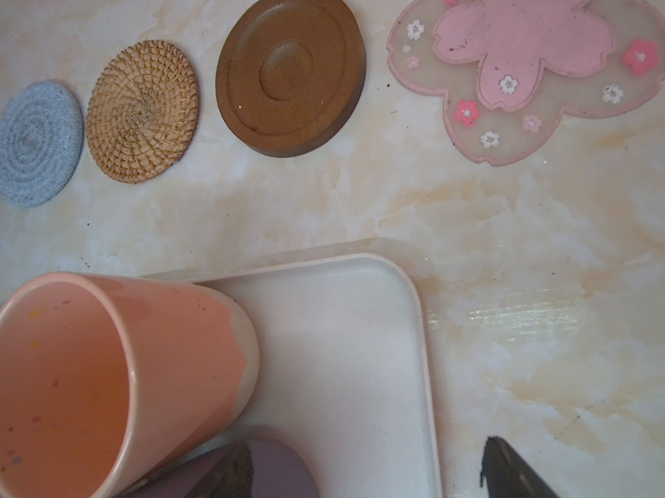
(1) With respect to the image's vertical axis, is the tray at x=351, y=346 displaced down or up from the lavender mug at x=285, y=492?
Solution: Up
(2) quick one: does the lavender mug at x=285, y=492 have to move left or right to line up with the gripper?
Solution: Right
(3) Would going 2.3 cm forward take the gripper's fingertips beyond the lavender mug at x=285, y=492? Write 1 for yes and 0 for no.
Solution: 0
